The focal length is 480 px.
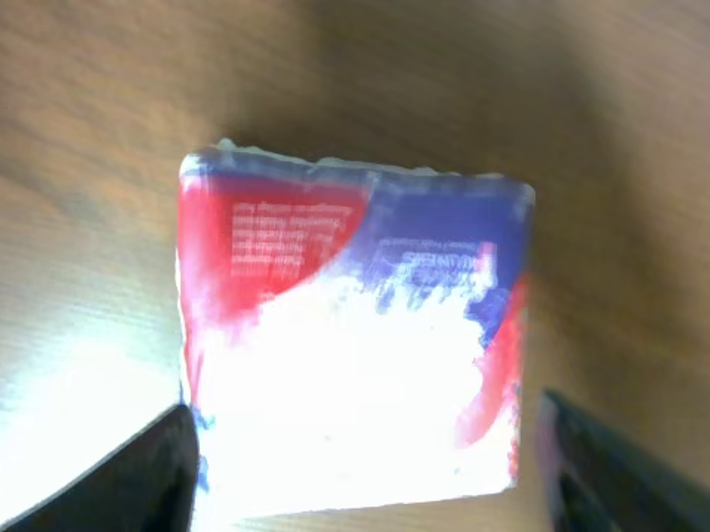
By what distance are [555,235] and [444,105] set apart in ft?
0.298

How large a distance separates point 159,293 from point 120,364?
3.4 cm

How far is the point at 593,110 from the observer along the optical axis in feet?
0.839

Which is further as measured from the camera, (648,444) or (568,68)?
(648,444)

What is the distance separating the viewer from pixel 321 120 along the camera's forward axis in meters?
0.218

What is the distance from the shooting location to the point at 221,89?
20.6 centimetres

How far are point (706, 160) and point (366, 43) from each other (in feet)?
0.696

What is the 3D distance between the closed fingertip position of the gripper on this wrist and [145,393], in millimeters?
143

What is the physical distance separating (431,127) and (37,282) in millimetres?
185

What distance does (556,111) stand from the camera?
0.820ft

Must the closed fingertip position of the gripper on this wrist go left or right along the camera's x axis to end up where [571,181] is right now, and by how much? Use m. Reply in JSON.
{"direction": "right", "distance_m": 0.116}

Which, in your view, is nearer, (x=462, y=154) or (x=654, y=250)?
(x=462, y=154)

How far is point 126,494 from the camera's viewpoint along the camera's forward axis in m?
0.064

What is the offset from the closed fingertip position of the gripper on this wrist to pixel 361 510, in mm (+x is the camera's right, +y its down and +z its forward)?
(4, 85, 138)

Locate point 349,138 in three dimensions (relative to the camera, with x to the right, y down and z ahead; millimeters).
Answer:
(-2, -59, 222)

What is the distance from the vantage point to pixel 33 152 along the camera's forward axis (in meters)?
0.189

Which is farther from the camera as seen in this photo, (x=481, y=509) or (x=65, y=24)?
(x=481, y=509)

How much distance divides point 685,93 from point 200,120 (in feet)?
0.872

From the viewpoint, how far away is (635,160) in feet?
0.869

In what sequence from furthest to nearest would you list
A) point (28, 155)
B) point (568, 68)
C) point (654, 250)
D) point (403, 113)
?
point (654, 250), point (568, 68), point (403, 113), point (28, 155)

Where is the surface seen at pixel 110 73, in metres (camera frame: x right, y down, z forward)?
(-0.100, -0.079, 0.195)

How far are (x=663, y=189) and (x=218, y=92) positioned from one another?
0.245 meters

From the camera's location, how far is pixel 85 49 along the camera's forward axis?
0.192 m

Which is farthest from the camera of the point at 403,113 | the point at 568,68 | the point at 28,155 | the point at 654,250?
the point at 654,250

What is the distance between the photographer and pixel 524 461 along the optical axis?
0.257 metres

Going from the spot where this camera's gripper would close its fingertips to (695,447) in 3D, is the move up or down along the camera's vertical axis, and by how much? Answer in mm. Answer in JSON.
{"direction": "down", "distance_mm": 75}

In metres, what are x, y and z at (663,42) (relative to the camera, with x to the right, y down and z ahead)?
(0.172, -0.125, 0.265)
